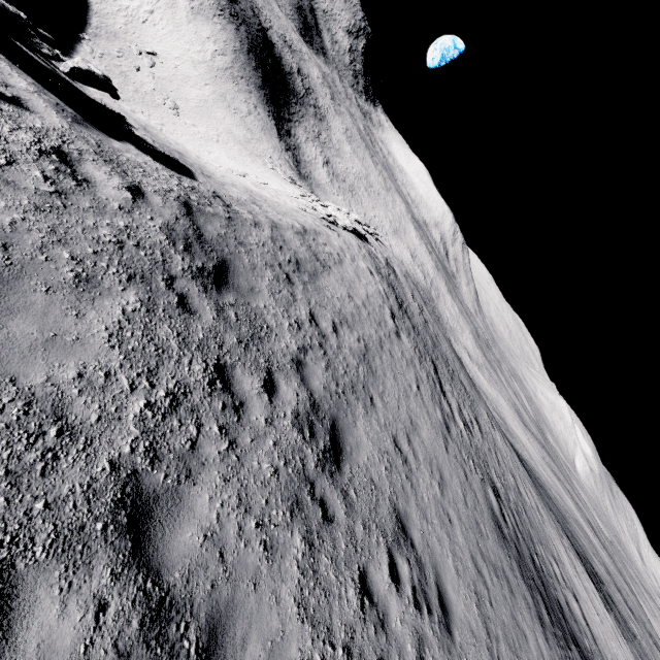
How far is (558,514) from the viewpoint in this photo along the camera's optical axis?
3769cm

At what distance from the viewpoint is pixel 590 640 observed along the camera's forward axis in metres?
15.7

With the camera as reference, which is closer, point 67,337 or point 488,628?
point 67,337

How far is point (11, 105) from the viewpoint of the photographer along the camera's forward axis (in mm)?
5047

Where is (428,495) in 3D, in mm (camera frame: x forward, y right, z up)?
(9117, 2721, -4573)

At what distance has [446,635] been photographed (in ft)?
21.2

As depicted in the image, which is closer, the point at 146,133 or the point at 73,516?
the point at 73,516

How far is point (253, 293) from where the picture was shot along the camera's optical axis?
7.21 meters

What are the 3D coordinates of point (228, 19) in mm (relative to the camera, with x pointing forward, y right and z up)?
(60188, -18526, 56708)

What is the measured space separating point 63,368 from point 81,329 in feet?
1.79

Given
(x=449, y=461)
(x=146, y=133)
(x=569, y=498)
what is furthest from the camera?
(x=569, y=498)

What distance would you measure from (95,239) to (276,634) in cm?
546

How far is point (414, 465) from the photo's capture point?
9.35 meters

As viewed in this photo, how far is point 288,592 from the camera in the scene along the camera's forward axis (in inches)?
164

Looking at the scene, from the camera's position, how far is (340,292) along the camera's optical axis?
477 inches

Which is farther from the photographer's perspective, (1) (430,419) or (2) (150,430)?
(1) (430,419)

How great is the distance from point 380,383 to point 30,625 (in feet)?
29.3

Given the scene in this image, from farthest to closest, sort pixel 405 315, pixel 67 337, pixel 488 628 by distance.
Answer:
pixel 405 315
pixel 488 628
pixel 67 337

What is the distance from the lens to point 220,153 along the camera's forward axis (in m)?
43.5

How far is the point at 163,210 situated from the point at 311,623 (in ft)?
22.5

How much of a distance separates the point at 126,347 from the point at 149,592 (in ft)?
8.49

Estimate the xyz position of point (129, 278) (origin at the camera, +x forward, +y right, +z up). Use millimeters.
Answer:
(4660, -2833, 721)

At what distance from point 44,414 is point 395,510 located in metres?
6.70
